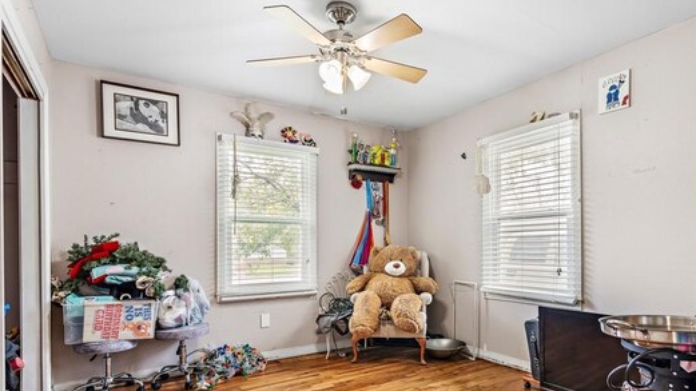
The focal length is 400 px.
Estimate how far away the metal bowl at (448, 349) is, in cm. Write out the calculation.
Endpoints: (425, 348), (465, 348)
Real size ≈ 39.3 cm
Size in pixels = 465 - 425 = 40 px
Distance = focal length * real size / size in pixels = 400 * 39.3 / 40 = 393.0 cm
